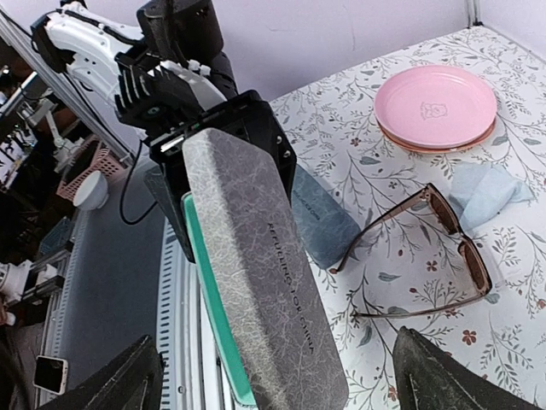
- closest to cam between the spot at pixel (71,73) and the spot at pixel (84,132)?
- The spot at pixel (71,73).
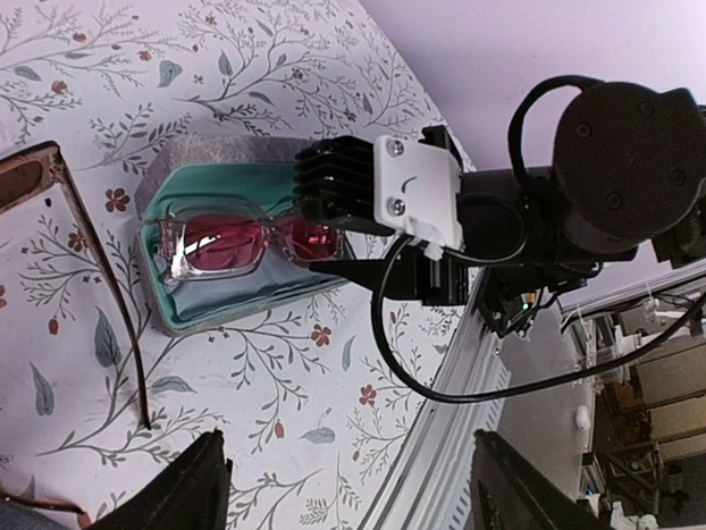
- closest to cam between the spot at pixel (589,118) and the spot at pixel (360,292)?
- The spot at pixel (589,118).
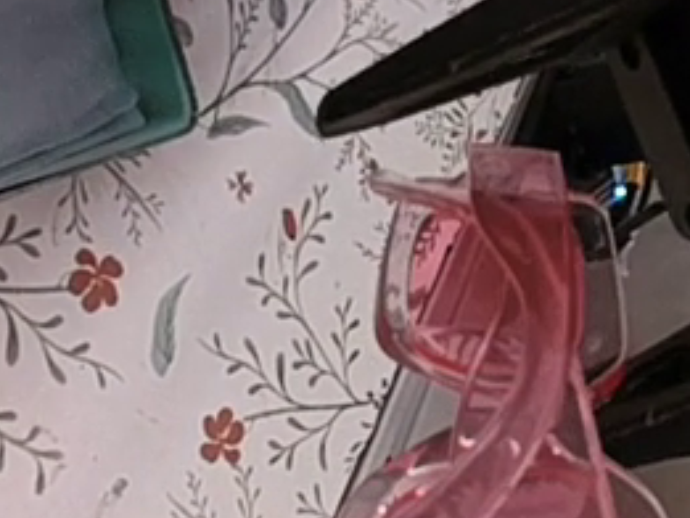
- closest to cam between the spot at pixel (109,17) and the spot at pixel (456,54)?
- The spot at pixel (456,54).
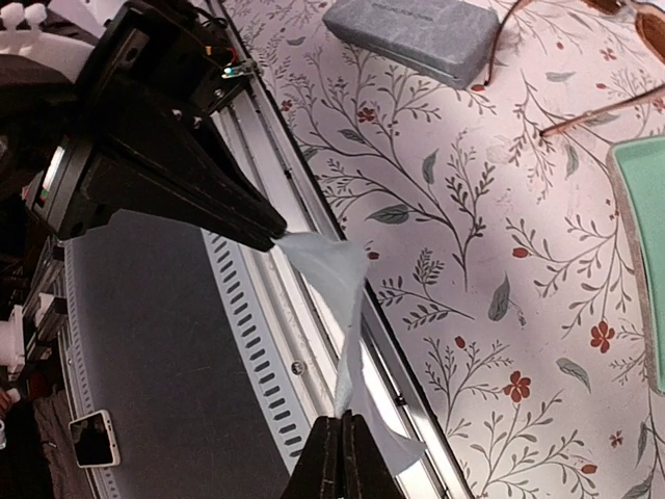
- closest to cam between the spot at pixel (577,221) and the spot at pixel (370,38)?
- The spot at pixel (577,221).
